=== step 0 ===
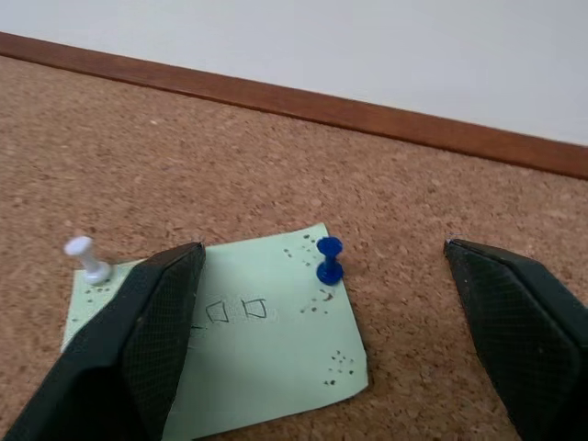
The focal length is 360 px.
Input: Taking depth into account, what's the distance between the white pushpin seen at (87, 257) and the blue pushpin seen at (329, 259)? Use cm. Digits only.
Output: 6.5
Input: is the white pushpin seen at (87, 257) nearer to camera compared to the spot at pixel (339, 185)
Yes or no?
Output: yes
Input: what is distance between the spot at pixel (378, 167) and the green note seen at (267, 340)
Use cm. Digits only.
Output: 7.3
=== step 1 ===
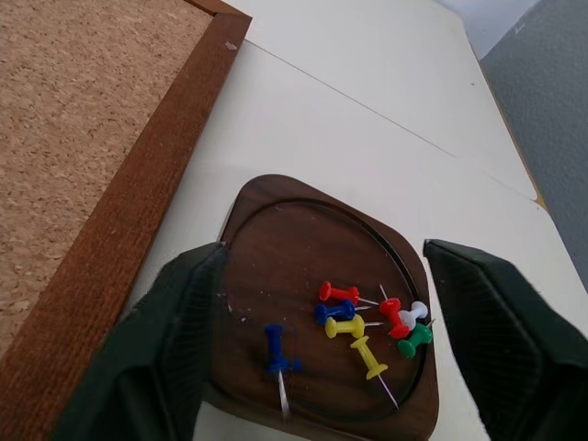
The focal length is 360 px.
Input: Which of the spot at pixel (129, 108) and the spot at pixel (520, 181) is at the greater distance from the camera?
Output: spot at pixel (520, 181)
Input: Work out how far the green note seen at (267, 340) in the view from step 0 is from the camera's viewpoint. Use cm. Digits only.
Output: 9.2
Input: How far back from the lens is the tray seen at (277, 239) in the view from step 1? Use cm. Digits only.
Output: 14.5
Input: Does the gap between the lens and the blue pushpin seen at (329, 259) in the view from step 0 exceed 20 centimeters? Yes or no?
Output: no
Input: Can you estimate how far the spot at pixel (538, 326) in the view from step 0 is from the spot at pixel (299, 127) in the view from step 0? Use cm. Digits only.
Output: 10.8
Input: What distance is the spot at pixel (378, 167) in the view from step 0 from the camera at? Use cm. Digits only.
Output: 13.1
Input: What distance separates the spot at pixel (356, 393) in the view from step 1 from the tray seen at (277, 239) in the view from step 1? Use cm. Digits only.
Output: 6.3
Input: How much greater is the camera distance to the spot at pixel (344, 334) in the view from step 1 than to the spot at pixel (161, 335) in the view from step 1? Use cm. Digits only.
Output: 7.7
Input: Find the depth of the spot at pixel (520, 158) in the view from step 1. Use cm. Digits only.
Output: 36.3
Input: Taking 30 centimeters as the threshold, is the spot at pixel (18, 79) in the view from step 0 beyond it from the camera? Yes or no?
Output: no
